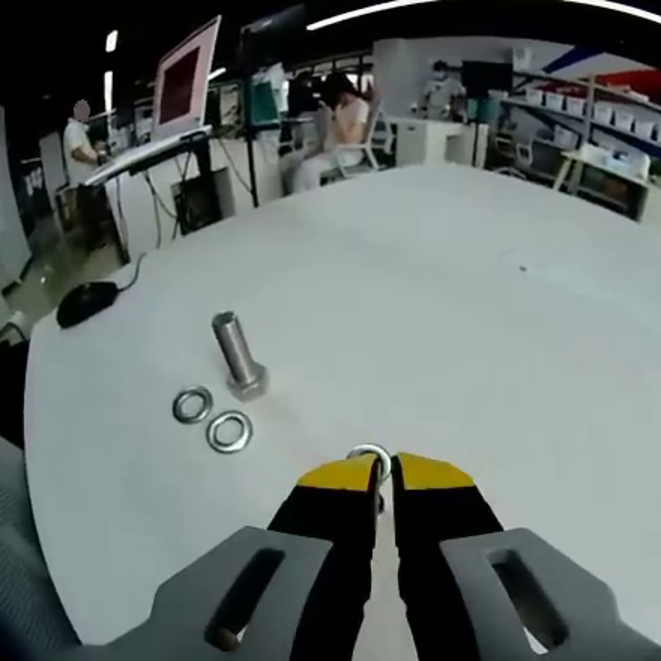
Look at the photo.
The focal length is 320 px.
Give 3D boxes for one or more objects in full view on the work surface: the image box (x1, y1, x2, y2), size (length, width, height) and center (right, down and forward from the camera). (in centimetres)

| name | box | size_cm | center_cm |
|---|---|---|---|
| silver metal bolt | [212, 311, 269, 403] | [3.0, 1.9, 6.7] | [-6.5, 2.2, 22.2] |

